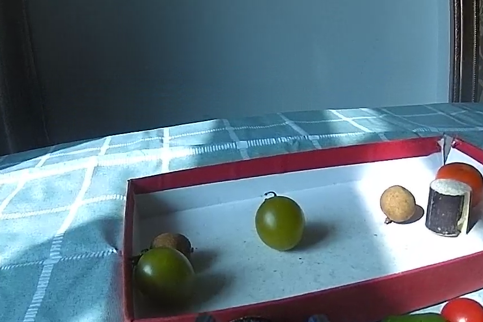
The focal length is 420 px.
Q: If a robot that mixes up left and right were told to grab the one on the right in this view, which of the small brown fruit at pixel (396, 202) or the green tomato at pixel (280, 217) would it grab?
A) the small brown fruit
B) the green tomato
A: B) the green tomato
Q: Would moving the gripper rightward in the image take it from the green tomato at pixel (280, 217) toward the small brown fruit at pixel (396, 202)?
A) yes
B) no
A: A) yes
